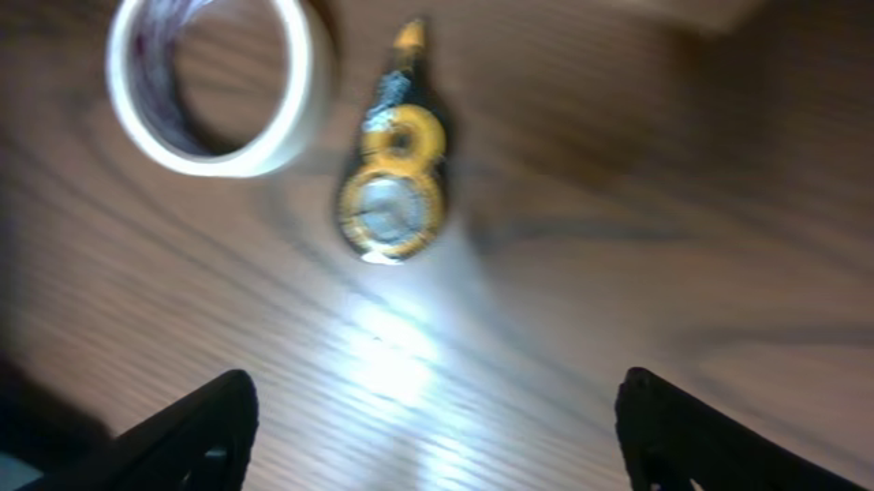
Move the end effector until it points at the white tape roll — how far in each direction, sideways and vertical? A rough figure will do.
127 mm left and 80 mm up.
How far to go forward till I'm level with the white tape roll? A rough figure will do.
Around 147 mm to go.
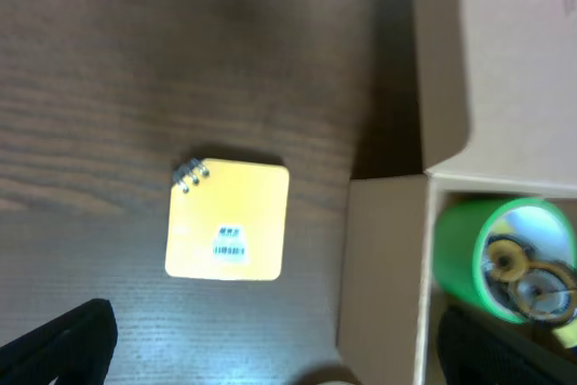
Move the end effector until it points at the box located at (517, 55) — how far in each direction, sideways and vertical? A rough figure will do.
144 mm right and 56 mm up.
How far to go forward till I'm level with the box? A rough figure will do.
Around 151 mm to go.
